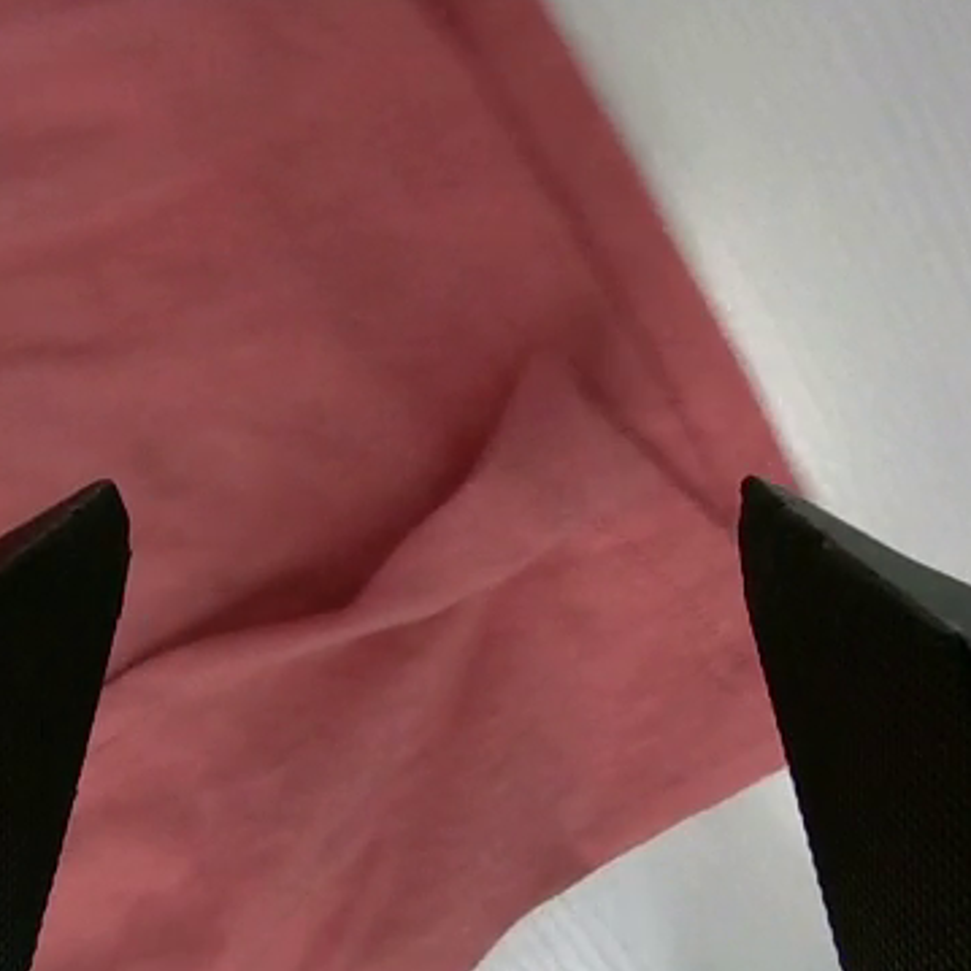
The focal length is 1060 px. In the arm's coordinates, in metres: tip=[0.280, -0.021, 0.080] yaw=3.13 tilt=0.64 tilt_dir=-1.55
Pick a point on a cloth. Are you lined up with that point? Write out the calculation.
Cloth: pixel (82, 98)
Going straight down, the gripper lands at: (438, 379)
Error right in the image ≈ -0.070 m
Error up in the image ≈ 0.057 m
Image right, in the arm's axes = (cos(yaw), sin(yaw)) = (cos(3.13), sin(3.13)) = (-1.000, 0.012)
Image up, in the arm's axes = (-sin(yaw), cos(yaw)) = (-0.012, -1.000)
Move = error right · image right + error up · image up = -0.070 · (-1.000, 0.012) + 0.057 · (-0.012, -1.000) = (0.069, -0.058) m
Target = tip + move = (0.280, -0.021) + (0.069, -0.058) = (0.349, -0.079) m
Length of the move = √(0.069² + (-0.058)²) = 0.090 m
Lined up (within 0.02 m)? 0.090 ≥ 0.02, so no
